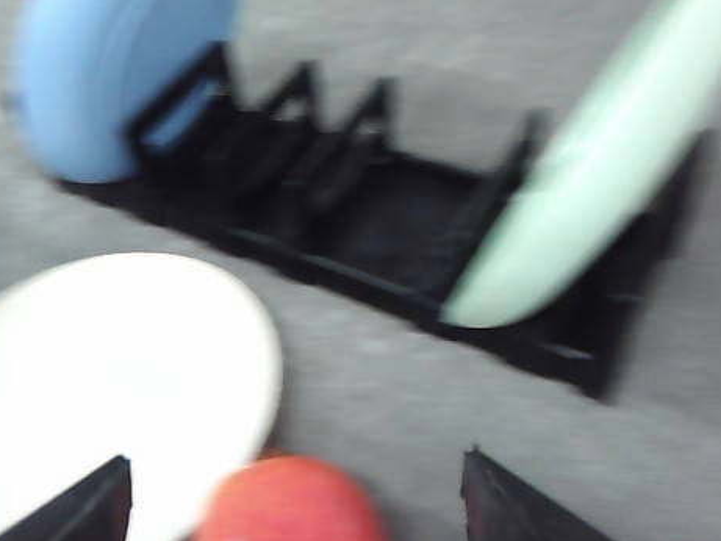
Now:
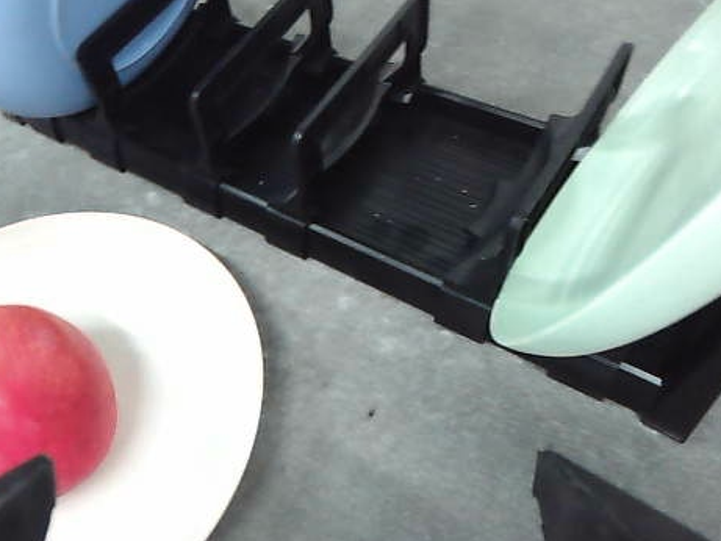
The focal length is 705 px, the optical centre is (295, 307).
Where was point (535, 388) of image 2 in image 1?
[492, 371]
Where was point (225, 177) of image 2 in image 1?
[241, 223]
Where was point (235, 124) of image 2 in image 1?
[248, 183]
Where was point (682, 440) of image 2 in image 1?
[612, 404]
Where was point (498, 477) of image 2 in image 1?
[464, 438]
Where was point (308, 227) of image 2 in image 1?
[308, 257]
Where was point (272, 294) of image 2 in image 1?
[282, 312]
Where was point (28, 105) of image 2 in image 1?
[87, 173]
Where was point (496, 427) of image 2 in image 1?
[461, 401]
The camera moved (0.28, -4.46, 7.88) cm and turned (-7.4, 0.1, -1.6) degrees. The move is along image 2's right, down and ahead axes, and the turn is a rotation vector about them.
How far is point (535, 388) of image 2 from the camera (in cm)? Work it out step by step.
In image 1: (492, 371)
Lens distortion: small
With the camera's turn undone = (492, 371) rotated by (7.4, -0.1, 1.6) degrees = (489, 285)
Parallax in y = 285 - 388 = -103 px
Pixels from centre = 285 - 307 = -22 px
Depth = (focal length · move down - pixels from centre · move ahead) / parallax = (705 · (-4.46) - (-22) · 7.88) / (-103) = (-3144.3 - (-173.36)) / (-103) = -2970.94 / (-103) = 28.8 cm
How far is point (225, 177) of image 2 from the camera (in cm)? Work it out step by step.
In image 1: (241, 223)
Lens distortion: small
With the camera's turn undone = (241, 223) rotated by (7.4, -0.1, 1.6) degrees = (242, 127)
Parallax in y = 127 - 177 = -50 px
Pixels from centre = 127 - 307 = -180 px
Depth = (focal length · move down - pixels from centre · move ahead) / parallax = (705 · (-4.46) - (-180) · 7.88) / (-50) = (-3144.3 - (-1418.4)) / (-50) = -1725.9 / (-50) = 34.5 cm
